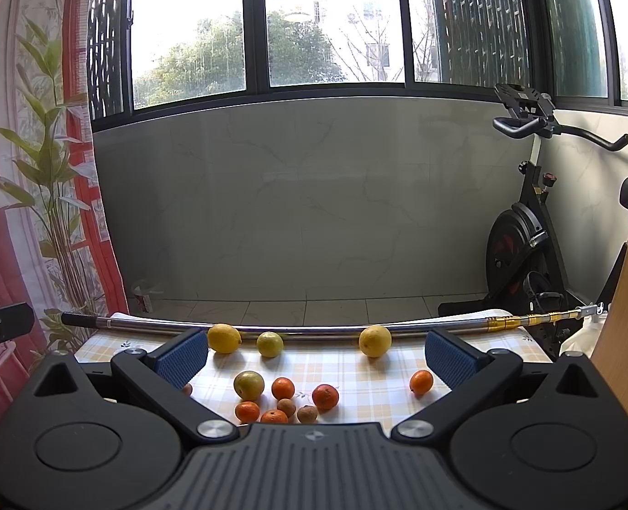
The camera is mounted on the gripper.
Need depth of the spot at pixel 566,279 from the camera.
about 89.8 centimeters
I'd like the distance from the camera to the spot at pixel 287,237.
about 162.4 centimeters
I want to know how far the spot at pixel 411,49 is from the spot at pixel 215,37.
about 97.5 centimeters
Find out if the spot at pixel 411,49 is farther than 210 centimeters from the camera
no
